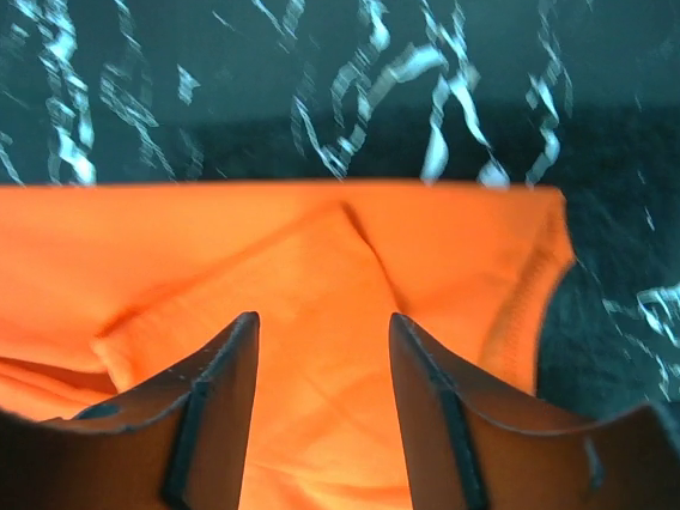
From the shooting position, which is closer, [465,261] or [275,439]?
[465,261]

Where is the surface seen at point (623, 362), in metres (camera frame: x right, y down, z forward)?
(0.122, 0.046, 0.203)

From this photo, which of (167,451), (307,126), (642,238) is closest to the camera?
(167,451)

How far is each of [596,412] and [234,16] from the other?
250mm

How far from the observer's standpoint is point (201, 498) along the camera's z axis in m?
0.081

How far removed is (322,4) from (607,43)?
12.2cm

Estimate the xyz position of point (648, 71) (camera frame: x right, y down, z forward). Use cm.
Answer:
(12.2, -7.2, 18.7)

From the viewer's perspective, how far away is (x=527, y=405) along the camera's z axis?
0.252 ft

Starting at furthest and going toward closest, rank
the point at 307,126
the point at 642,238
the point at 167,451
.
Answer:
the point at 307,126 > the point at 642,238 > the point at 167,451

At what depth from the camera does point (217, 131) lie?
23.7cm

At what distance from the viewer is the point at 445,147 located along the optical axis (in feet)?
0.689

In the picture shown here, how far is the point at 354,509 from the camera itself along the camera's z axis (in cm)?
22.3

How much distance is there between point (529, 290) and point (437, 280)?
1.57 inches

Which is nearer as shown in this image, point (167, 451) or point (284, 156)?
point (167, 451)

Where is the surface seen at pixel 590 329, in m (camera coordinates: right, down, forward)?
(0.109, 0.033, 0.204)

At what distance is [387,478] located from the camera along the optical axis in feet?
0.728

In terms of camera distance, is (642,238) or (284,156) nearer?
(642,238)

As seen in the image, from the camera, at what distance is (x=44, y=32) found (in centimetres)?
25.6

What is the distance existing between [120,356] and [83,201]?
0.302ft

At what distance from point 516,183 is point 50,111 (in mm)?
253

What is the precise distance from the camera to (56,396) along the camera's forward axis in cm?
26.9

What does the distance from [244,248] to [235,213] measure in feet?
0.061

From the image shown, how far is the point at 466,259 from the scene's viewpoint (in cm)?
21.2
